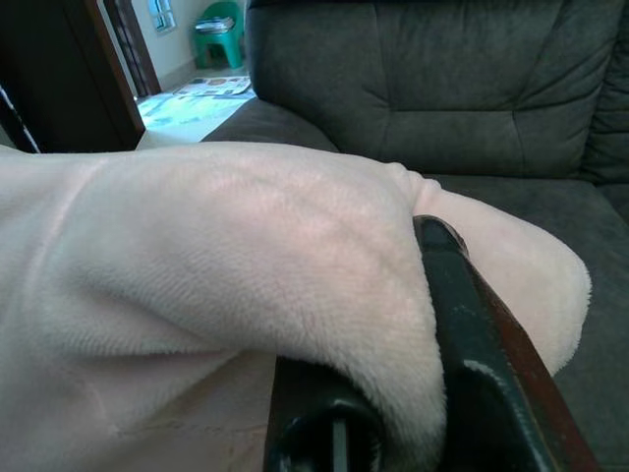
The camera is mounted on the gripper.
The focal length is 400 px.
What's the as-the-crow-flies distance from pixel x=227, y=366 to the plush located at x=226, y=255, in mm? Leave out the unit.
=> 29
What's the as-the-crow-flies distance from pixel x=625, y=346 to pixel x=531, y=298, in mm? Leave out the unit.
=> 474
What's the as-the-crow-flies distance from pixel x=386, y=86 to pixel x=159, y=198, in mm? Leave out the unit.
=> 760
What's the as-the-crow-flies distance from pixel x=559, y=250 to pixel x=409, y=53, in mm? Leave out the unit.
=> 719
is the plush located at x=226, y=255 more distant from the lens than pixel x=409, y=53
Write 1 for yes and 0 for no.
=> 0
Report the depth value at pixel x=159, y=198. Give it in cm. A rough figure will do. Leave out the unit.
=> 7
